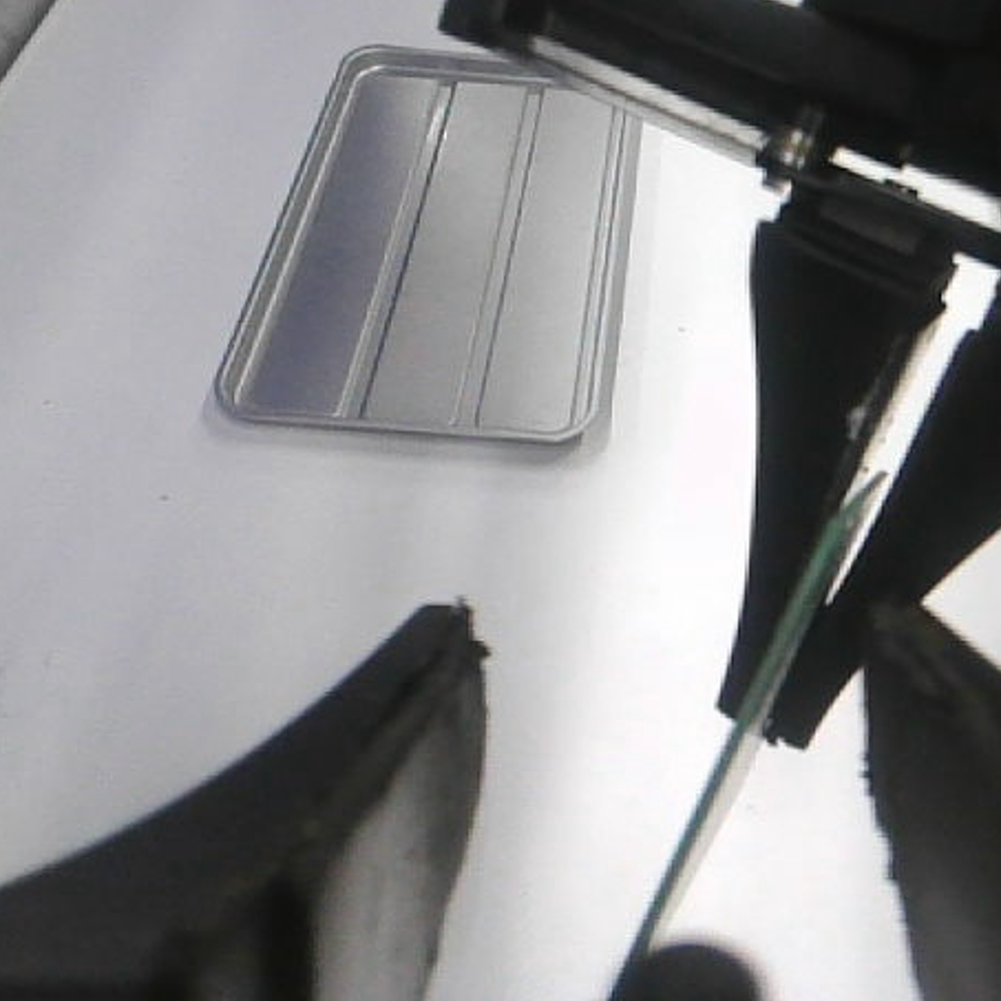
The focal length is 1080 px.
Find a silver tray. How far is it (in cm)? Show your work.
Pixel: (436, 294)
Edges: (277, 228), (622, 269)
Size in the image = √((622 - 277)² + (269 - 228)²) = 347 px
True size ≈ 14.9 cm
Depth = focal length · true size / size in the image = 1080 · 14.9 / 347 = 46.4 cm
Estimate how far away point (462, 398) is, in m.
0.43
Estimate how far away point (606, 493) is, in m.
0.41
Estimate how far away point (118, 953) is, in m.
0.06
